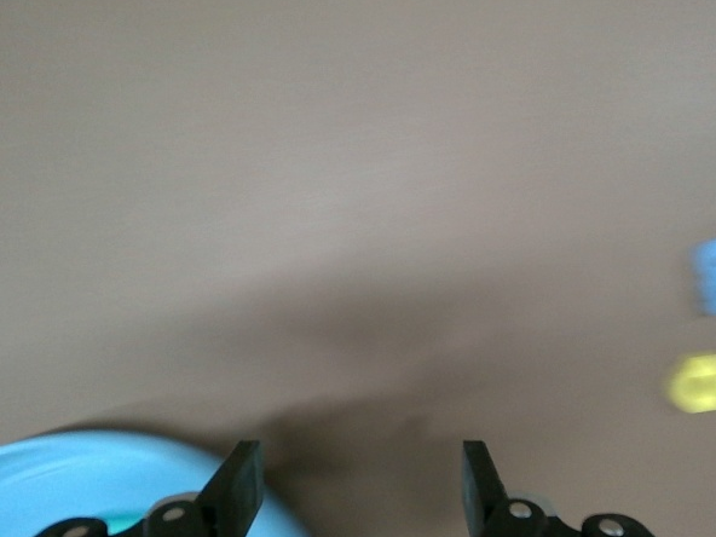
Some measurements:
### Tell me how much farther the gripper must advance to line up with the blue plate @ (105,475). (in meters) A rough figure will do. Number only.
0.03

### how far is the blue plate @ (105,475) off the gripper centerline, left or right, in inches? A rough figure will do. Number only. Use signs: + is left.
4

